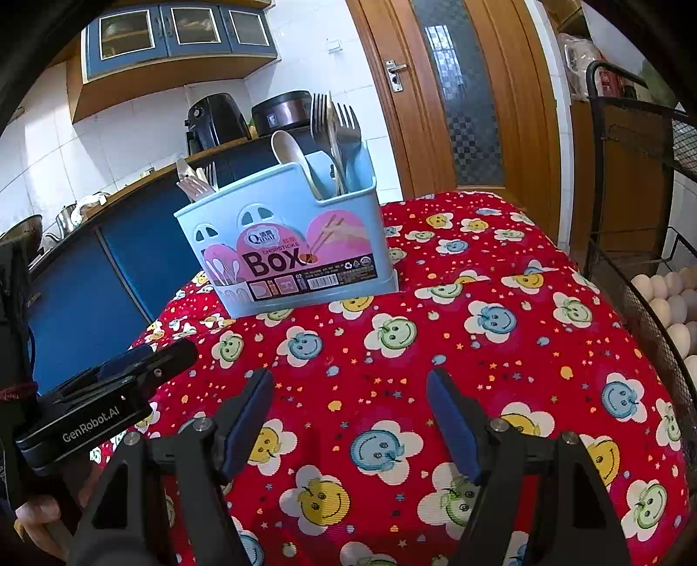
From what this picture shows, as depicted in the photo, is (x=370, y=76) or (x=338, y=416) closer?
(x=338, y=416)

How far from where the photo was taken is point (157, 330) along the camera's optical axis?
1.053 ft

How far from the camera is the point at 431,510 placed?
9.3 centimetres

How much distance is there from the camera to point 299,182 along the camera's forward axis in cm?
18.2

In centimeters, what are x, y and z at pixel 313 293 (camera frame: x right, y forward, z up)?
(-3.3, 24.2, 0.9)

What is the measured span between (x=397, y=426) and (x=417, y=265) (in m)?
0.186

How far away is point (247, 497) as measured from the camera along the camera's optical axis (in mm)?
118

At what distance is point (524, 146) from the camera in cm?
89.8

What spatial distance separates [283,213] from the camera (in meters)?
0.197

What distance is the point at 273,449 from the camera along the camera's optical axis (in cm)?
14.3

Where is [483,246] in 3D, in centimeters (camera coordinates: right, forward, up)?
(15.1, 27.0, 6.3)

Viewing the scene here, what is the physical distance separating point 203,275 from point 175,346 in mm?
350

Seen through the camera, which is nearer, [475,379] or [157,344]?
[475,379]

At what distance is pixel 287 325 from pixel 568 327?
0.752 ft

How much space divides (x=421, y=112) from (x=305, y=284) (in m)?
1.252

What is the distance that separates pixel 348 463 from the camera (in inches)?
4.97

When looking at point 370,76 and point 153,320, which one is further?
point 370,76

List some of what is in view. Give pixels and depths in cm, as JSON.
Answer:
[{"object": "light blue utensil box", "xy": [292, 252], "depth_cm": 21.7}, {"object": "spoon", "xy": [289, 150], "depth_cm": 21.5}, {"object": "red smiley-flower cloth", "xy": [458, 348], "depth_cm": 16.5}]
